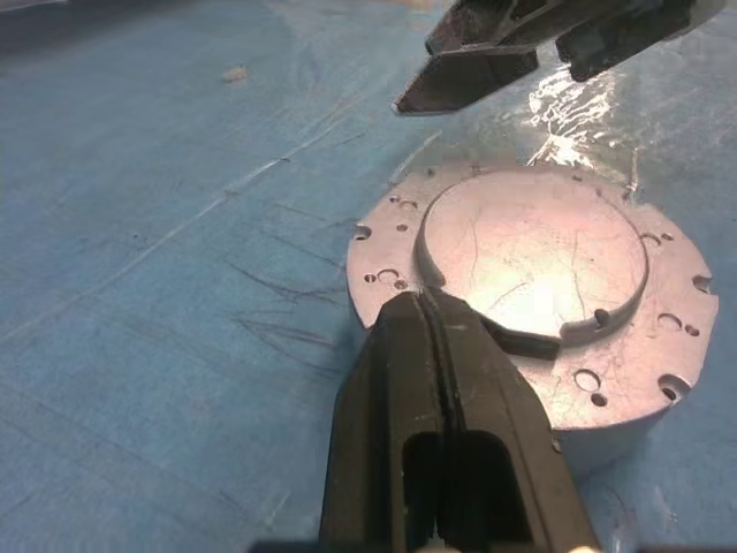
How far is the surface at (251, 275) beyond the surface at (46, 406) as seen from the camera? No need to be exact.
38 millimetres
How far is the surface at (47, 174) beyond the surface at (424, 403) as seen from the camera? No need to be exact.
149 millimetres
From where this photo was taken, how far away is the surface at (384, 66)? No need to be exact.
305 millimetres
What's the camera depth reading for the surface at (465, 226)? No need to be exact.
120 millimetres
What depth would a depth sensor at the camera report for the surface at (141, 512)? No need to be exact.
103 millimetres
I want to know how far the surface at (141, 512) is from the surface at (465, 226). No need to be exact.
105 millimetres
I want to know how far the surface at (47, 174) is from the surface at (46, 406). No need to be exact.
139 millimetres
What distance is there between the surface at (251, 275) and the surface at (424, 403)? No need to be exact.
112 millimetres
